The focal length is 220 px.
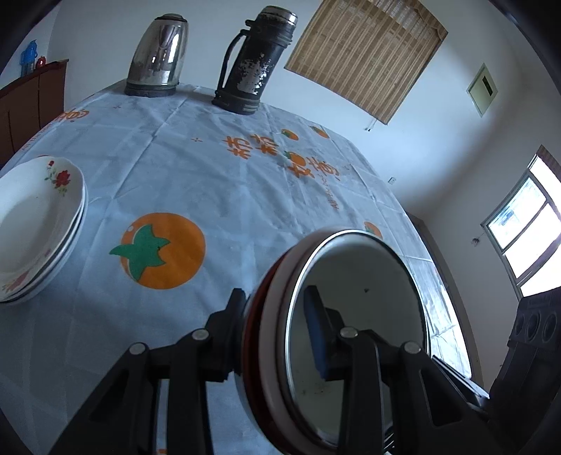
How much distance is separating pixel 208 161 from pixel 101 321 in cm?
26.6

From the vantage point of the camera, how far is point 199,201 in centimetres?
24.9

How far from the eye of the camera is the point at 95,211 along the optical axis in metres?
0.174

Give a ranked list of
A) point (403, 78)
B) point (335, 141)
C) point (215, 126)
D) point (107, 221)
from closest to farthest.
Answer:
point (107, 221)
point (215, 126)
point (335, 141)
point (403, 78)

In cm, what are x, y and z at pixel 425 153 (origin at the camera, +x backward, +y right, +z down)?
(-204.3, 190.2, -107.8)

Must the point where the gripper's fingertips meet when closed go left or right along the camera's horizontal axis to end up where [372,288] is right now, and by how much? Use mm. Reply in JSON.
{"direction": "right", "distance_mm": 65}

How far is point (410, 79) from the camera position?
1347 mm

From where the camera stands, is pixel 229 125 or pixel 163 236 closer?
pixel 163 236

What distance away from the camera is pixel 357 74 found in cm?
139.6

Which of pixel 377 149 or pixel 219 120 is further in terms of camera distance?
pixel 377 149

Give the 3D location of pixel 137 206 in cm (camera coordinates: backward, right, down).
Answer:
(-20.5, -15.4, -3.7)

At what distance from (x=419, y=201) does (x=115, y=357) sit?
11.544 ft

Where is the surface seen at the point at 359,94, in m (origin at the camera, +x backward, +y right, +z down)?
(-1.556, 0.797, -1.357)

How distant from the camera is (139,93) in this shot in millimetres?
376

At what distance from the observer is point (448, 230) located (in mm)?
2507

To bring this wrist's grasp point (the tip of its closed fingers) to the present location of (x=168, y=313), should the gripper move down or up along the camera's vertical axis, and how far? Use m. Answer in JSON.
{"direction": "down", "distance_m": 0.027}

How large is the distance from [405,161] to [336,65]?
143.1 centimetres

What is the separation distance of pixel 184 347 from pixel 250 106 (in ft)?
1.940

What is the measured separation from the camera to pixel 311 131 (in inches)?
26.21

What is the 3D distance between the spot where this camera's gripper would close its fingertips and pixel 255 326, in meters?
0.054

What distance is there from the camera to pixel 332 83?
4.887 feet

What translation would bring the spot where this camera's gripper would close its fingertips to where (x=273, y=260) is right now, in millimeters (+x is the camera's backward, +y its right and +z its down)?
(-111, -1, -11)

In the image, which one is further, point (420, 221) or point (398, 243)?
point (420, 221)

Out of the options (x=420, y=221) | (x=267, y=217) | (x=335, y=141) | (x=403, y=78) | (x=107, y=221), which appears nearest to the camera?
(x=107, y=221)

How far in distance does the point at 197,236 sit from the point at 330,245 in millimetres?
156

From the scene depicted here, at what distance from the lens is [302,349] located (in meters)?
0.118

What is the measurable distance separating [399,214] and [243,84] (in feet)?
1.814
